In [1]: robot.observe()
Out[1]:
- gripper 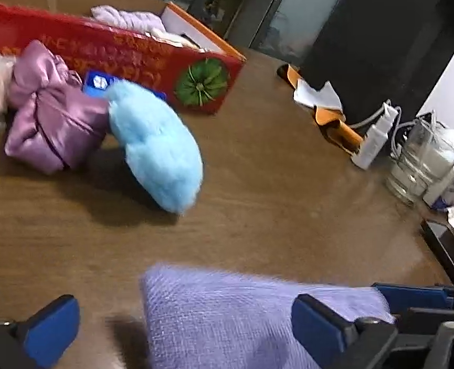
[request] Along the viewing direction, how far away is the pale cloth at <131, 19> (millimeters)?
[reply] 473
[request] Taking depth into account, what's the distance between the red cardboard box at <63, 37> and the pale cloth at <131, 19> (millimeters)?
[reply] 208
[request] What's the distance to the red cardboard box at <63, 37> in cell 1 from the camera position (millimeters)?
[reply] 288
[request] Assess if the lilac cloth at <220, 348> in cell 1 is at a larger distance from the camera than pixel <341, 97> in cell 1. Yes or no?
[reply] No.
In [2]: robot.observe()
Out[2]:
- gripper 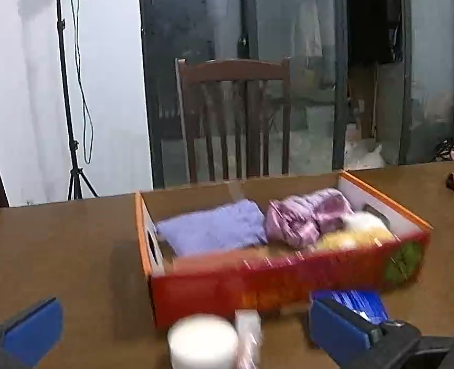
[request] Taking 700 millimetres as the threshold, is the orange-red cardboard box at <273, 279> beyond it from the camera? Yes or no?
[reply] No.
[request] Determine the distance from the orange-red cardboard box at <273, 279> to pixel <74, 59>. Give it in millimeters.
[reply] 1705
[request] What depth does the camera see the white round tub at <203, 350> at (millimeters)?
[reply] 301
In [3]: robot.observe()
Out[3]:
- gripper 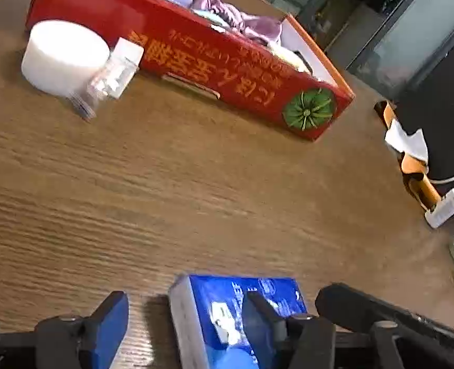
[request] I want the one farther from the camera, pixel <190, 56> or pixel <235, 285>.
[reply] pixel <190, 56>
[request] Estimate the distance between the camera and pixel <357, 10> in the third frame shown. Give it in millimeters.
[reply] 3163
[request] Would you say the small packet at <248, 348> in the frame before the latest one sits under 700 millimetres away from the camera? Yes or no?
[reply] Yes.
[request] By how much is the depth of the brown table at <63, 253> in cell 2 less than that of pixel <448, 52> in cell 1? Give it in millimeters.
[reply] 119
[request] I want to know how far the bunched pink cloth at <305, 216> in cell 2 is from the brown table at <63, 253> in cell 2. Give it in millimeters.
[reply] 341
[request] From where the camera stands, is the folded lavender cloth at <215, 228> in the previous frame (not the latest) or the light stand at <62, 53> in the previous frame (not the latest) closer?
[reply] folded lavender cloth
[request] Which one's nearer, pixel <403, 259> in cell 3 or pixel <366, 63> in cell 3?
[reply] pixel <403, 259> in cell 3
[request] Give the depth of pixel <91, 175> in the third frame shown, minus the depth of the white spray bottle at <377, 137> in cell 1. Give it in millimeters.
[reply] -294
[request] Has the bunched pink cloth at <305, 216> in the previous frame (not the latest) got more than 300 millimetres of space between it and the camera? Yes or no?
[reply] Yes.
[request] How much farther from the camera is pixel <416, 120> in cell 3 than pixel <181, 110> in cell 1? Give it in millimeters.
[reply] 343
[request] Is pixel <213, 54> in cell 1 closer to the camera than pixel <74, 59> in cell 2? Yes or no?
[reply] Yes.
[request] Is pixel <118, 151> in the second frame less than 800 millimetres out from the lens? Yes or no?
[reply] No.
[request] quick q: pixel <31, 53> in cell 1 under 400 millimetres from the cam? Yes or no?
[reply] Yes.
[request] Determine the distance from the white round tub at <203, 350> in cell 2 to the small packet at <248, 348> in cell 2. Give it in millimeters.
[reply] 39
